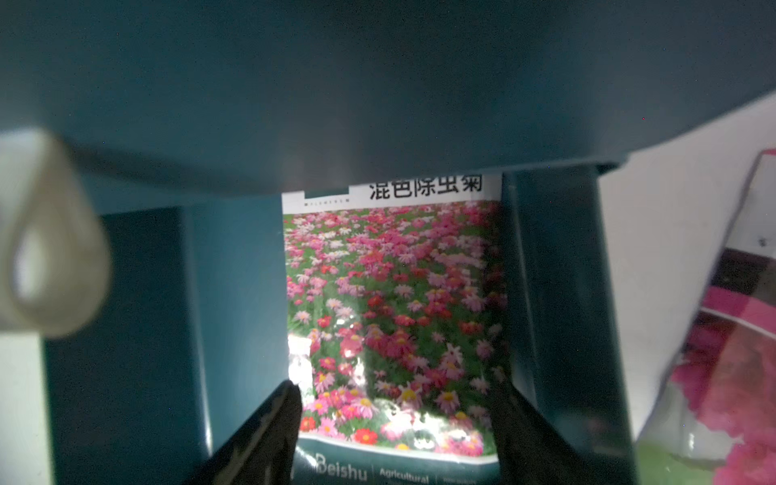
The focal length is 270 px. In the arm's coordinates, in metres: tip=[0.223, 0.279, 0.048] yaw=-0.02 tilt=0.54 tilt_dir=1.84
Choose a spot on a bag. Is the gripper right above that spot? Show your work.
Bag: at (397, 292)
Going straight down, the gripper lands at: (402, 356)
Error right in the picture ~ -0.003 m
Error up in the picture ~ 0.029 m
Picture right, in the arm's axes = (cos(yaw), sin(yaw)) = (cos(-0.02), sin(-0.02)) = (1.000, -0.020)
Picture up, in the arm's axes = (-sin(yaw), cos(yaw)) = (0.020, 1.000)
Move = error right * picture right + error up * picture up = -0.003 * (1.000, -0.020) + 0.029 * (0.020, 1.000) = (-0.002, 0.029) m
New position = tip + move = (0.223, 0.279) + (-0.002, 0.029) = (0.221, 0.308) m
Distance to move = sqrt((-0.002)**2 + 0.029**2) = 0.029 m
Lined up (within 0.02 m)? 0.029 >= 0.02, so no
